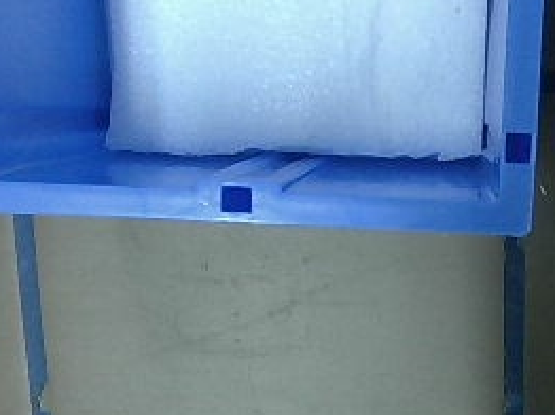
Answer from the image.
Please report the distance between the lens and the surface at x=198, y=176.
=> 15.3 inches
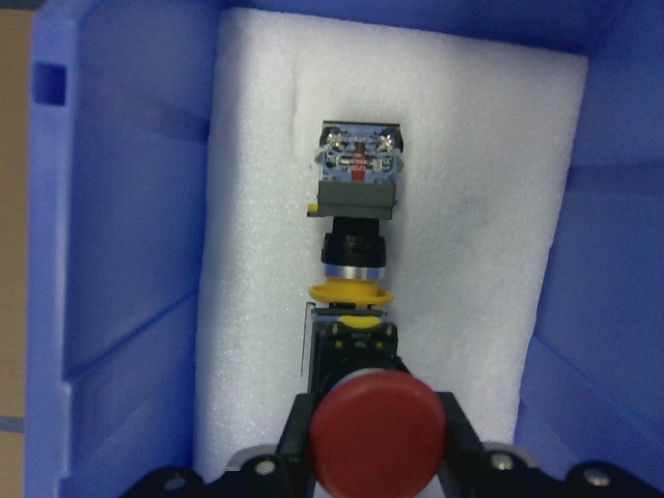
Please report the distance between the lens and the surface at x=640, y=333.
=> 6.3 inches
